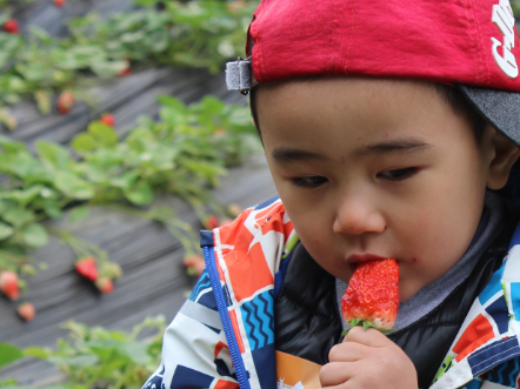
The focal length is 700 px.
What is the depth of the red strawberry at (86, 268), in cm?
267.6
